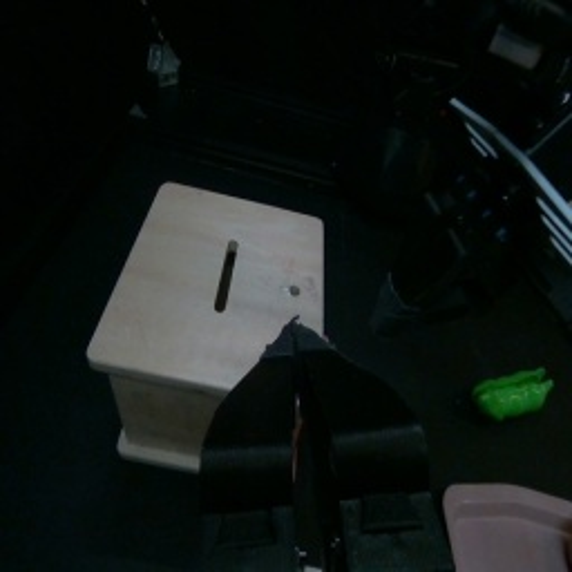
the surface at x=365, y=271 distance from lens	0.472 m.
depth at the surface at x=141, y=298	0.243 m.
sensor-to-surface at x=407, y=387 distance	0.378 m.
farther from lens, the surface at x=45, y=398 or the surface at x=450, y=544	The surface at x=45, y=398.
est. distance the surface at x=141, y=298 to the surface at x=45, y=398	0.145 m.
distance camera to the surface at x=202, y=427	0.258 m.
